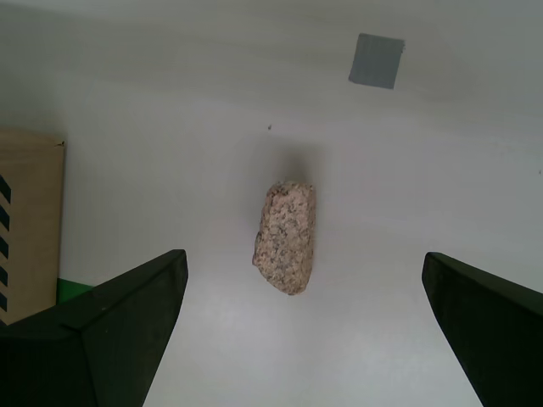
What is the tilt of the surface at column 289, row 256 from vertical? Around 50°.
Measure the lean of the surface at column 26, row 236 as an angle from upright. Around 2°.
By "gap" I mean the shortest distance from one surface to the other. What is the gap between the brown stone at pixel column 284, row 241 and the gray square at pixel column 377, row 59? Around 6 cm.
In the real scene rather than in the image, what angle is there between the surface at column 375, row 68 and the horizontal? Around 0°.
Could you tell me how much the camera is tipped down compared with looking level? Around 78°.
